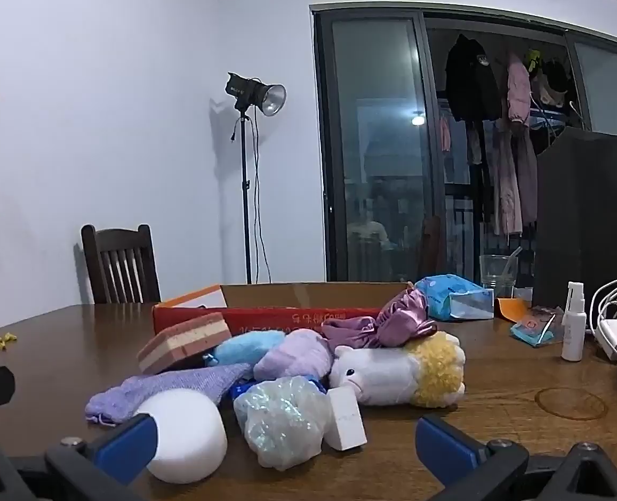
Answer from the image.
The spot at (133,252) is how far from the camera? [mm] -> 1309 mm
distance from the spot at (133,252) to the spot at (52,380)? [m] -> 0.985 m
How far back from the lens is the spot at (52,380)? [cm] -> 38.6 cm
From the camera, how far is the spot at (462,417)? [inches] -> 11.3 in
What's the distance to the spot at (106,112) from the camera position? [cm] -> 120.7 cm
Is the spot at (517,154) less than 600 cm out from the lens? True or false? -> true
